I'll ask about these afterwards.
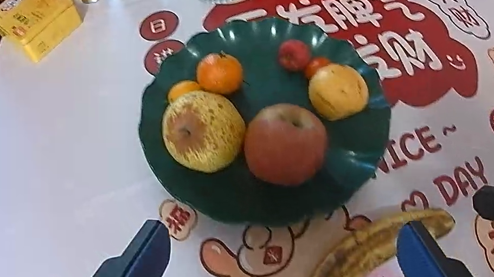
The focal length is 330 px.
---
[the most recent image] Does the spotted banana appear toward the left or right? right
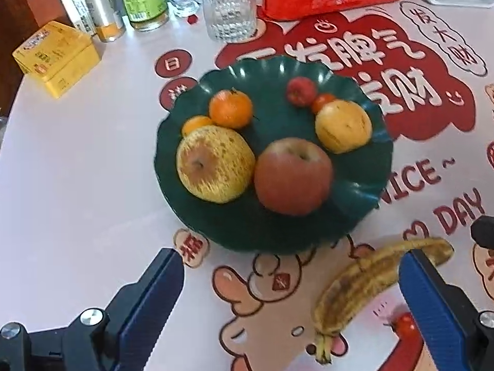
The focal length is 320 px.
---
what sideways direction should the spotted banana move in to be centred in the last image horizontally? left
